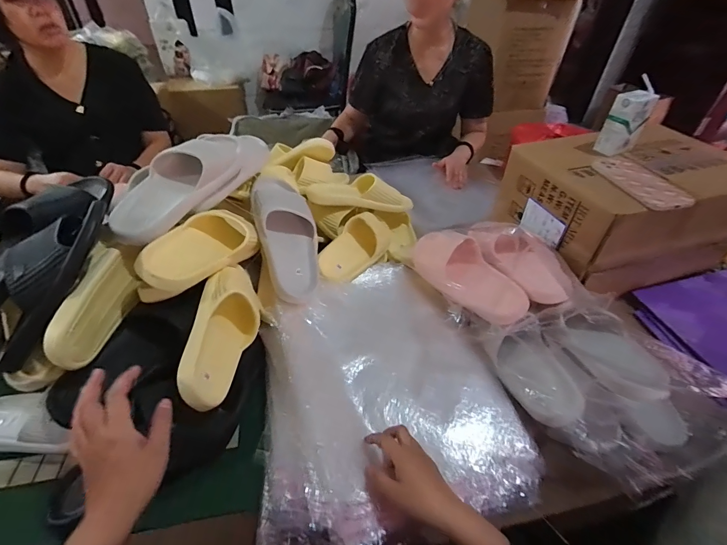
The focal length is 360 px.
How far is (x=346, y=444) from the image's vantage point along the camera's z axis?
0.482 meters

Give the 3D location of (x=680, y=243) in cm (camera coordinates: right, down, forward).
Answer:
(55.6, -5.1, 62.7)

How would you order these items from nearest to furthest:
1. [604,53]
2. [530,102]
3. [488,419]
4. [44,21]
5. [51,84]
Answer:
[488,419], [44,21], [51,84], [530,102], [604,53]

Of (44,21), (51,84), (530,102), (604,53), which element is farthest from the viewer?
(604,53)

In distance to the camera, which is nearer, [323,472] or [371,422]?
[323,472]

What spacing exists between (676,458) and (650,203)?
0.358 meters

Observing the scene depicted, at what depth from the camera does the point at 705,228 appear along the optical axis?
62.4 cm

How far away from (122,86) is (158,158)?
0.732 m

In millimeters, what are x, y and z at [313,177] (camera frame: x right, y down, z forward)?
(-116, -223, 837)

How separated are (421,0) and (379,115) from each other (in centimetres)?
32.4

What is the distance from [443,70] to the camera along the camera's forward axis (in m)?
1.041

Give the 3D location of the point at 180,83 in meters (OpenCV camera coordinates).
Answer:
(-0.982, -1.015, 1.916)

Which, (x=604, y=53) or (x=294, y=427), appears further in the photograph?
(x=604, y=53)

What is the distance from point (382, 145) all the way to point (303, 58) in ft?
3.758

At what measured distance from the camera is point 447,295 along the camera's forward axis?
2.075 feet

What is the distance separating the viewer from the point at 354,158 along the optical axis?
1.278 m

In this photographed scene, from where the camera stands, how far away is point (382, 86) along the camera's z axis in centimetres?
110.7

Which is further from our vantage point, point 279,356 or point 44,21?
point 44,21

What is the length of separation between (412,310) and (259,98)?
1976 mm

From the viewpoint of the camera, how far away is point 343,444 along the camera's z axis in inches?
18.87

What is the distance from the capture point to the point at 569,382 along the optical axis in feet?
1.581

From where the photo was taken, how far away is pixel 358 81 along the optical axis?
113.0cm

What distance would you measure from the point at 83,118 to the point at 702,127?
8.866 ft
